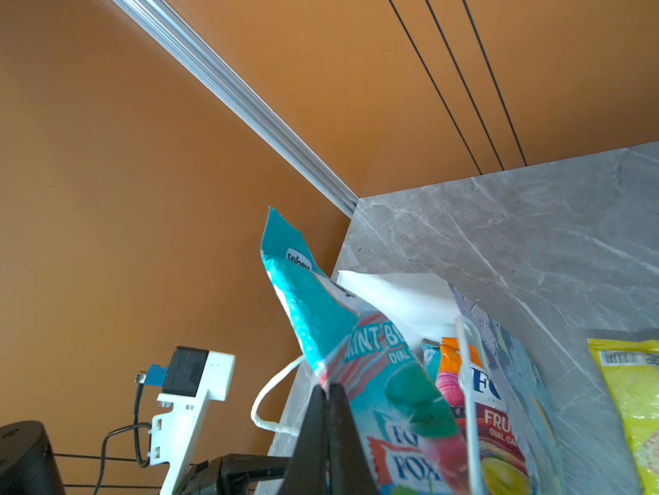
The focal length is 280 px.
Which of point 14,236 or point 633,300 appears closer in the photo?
point 633,300

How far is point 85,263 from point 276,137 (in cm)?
41.4

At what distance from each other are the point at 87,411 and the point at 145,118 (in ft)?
1.472

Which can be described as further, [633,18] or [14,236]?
[14,236]

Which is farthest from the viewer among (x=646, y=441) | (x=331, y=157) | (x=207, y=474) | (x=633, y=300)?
(x=331, y=157)

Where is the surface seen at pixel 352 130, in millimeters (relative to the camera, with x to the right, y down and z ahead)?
(48, -224, 566)

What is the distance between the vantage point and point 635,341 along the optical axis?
0.294m

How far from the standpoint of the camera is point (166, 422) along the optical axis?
0.211m

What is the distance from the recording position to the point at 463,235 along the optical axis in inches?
19.95

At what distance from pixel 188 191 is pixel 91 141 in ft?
0.494

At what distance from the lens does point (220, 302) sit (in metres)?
0.558

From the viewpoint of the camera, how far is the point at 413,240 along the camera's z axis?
581mm

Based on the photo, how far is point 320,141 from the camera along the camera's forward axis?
24.77 inches

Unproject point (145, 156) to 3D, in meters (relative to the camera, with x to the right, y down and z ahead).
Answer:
(-0.319, -0.146, 0.475)

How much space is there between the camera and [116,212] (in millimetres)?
449

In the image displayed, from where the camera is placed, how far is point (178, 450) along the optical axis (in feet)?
0.657

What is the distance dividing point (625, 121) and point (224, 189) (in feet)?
2.117

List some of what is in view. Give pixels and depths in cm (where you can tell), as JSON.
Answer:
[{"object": "teal snack packet", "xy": [327, 326], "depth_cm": 10.3}, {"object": "orange fruit packet", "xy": [485, 411]}]
